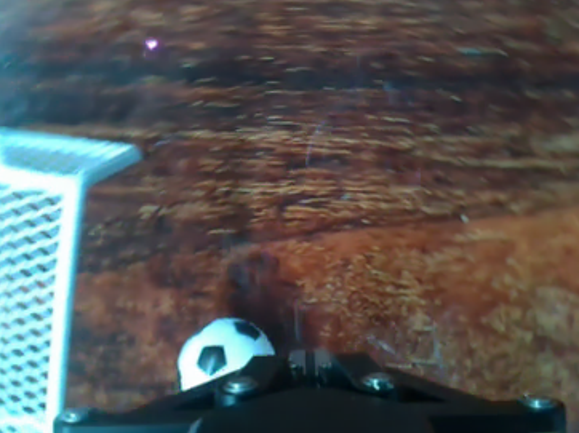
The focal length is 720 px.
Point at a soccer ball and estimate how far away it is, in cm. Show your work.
Location: (216, 352)
Endpoints: (178, 364), (260, 332)
Size in pixels = √((260 - 178)² + (364 - 332)²) = 88 px
Physical size ≈ 3.0 cm
Depth = focal length · physical size / size in pixels = 720 · 3.0 / 88 = 24.5 cm
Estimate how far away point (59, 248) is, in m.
0.21
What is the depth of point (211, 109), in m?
0.27
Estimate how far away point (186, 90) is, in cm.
26.9
